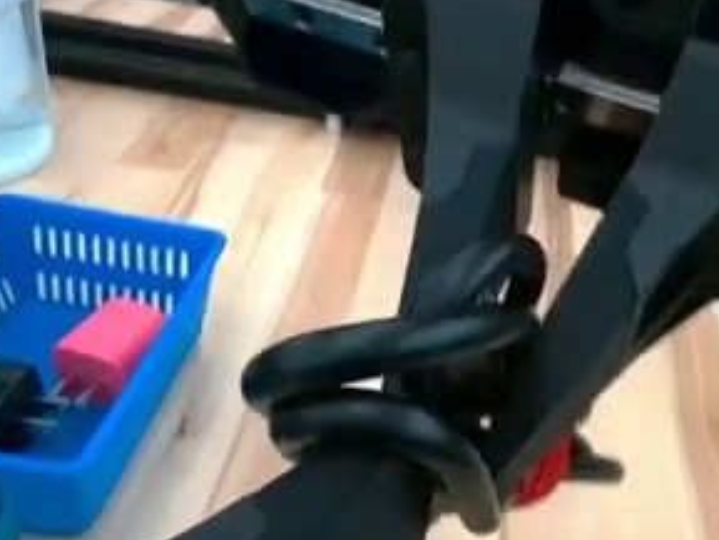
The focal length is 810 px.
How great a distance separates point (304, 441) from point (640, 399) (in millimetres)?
351

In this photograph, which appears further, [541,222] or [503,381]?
[541,222]

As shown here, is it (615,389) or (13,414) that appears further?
(615,389)

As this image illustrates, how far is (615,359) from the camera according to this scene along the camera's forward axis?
11.6cm

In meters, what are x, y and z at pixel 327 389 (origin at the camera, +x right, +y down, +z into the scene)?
(-0.003, 0.014, 0.097)

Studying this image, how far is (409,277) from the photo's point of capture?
124mm

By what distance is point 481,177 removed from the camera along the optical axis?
127mm

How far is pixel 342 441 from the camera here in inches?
3.57

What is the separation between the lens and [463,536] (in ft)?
1.110

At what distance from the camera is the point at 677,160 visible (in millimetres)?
121

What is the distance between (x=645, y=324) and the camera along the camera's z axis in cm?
12.4

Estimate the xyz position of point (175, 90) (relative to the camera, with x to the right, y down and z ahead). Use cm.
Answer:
(-13.5, -13.6, 65.8)

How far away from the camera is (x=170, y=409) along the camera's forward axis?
1.286ft

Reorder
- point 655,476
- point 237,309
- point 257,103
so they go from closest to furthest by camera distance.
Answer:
point 655,476
point 237,309
point 257,103

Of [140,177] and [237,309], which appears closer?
[237,309]

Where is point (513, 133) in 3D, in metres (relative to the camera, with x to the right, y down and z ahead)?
(0.025, -0.022, 0.129)

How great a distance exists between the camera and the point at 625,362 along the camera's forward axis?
12.3cm

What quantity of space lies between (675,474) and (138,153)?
40.5 cm

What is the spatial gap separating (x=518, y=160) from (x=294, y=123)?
1.707 feet

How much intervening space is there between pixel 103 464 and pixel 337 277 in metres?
0.194

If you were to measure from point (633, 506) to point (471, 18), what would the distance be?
28.6 cm

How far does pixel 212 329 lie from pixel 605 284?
1.115 feet

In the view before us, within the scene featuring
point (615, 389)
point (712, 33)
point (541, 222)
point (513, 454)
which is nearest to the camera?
point (513, 454)
